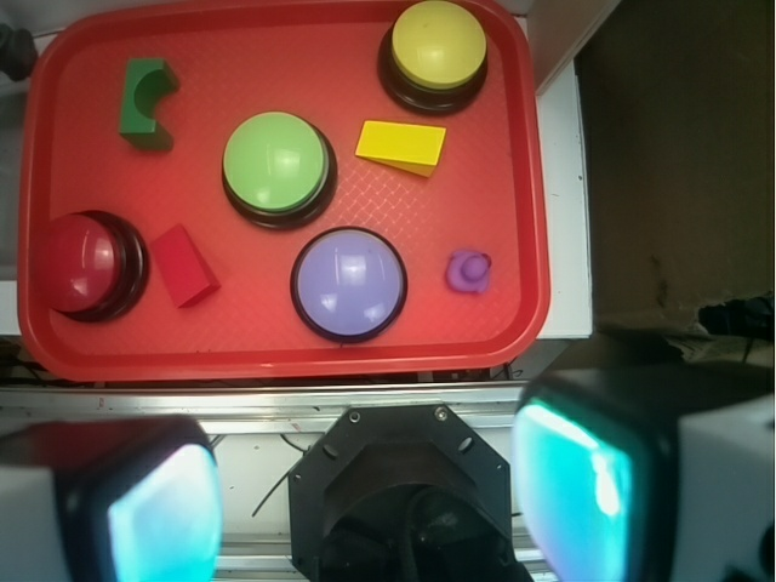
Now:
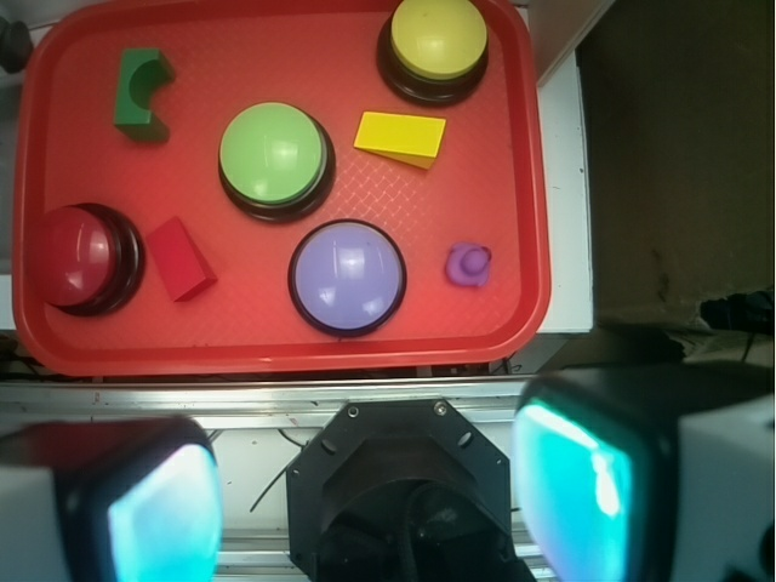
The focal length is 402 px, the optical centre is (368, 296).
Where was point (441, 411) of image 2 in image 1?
[442, 416]
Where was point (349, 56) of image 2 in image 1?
[351, 66]
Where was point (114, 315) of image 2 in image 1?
[118, 321]
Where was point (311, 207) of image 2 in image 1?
[313, 215]
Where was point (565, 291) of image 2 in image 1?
[565, 297]
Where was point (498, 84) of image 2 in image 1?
[498, 93]
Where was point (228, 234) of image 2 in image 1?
[231, 241]
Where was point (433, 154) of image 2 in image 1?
[433, 162]
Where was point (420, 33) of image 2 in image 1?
[420, 43]
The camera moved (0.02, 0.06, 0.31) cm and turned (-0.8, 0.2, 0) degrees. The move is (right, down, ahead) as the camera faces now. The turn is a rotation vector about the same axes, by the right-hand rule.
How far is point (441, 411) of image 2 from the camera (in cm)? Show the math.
Same point in image 1: (442, 416)
Lens distortion: small
Without the rotation = (442, 416) rotated by (0.8, -0.2, 0) degrees = (440, 410)
Disparity in x = 440 − 441 = -1 px, too small to triangulate
Depth ≈ 26.0 cm
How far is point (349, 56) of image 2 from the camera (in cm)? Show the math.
Same point in image 1: (351, 66)
Lens distortion: small
Without the rotation = (351, 66) rotated by (0.8, -0.2, 0) degrees = (349, 58)
Disparity in y = 58 − 56 = 2 px, too small to triangulate
Depth ≈ 30.0 cm
